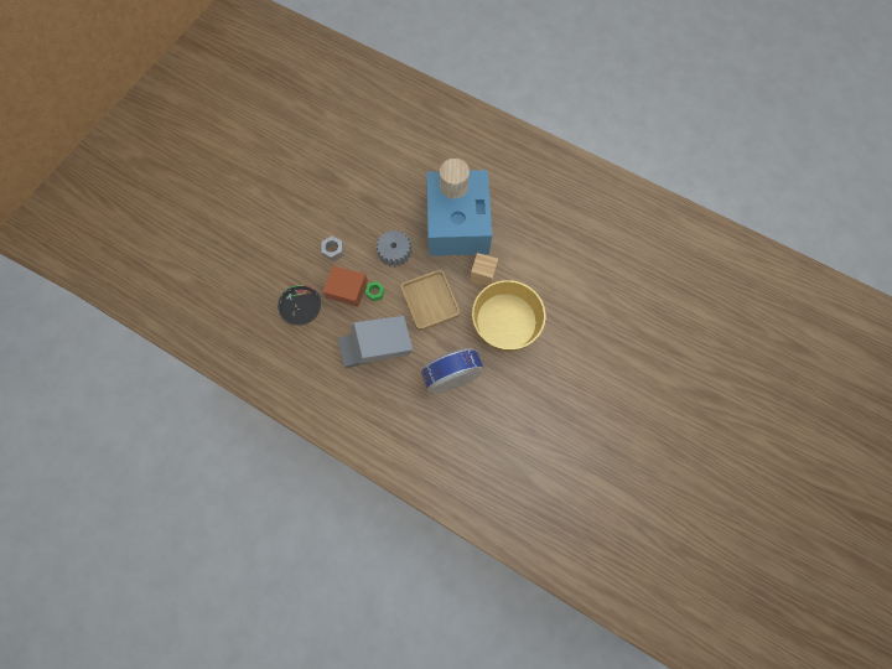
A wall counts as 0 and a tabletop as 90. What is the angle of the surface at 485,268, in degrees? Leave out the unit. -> 88
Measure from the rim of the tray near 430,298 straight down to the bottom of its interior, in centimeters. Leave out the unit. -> 1.0
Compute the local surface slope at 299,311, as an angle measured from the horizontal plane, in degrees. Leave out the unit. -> 0
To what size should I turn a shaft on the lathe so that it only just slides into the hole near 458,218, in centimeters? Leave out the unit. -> 2.3
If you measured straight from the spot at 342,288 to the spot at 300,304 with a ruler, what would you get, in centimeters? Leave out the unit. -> 7.5
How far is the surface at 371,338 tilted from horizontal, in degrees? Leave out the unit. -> 20
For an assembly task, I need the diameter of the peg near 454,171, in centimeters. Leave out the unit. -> 4.4
